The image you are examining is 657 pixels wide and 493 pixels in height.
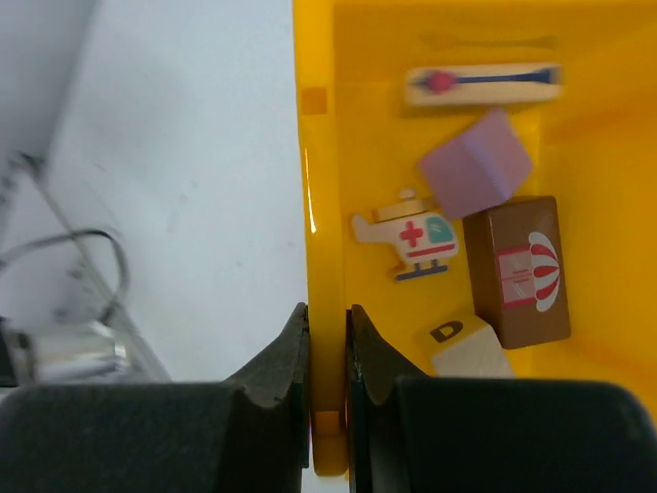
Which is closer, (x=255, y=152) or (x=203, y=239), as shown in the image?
(x=255, y=152)

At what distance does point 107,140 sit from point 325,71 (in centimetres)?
47.3

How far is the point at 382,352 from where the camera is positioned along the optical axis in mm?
97

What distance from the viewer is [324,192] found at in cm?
10.2

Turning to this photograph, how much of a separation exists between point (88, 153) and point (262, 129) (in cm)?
30.4

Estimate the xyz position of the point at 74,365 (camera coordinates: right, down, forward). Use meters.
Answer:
(-0.238, 0.106, 0.367)

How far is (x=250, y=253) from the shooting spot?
0.340 metres

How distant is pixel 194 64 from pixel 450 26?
299 millimetres

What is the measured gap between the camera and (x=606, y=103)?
0.180m

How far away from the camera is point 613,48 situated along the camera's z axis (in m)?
0.177

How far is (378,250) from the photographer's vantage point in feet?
0.684

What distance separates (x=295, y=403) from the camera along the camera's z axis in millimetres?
76

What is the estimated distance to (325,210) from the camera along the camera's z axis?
102mm

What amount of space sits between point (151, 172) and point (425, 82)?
0.337 meters

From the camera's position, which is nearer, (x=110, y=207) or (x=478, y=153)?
(x=478, y=153)

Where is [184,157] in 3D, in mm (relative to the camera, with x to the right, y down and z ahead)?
(-146, -90, 394)

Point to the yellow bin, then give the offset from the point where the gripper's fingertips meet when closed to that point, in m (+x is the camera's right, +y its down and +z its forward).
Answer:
[320,154], offset (-0.001, -0.047, -0.048)

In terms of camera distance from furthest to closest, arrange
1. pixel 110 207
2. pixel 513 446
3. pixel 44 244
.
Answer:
pixel 44 244, pixel 110 207, pixel 513 446
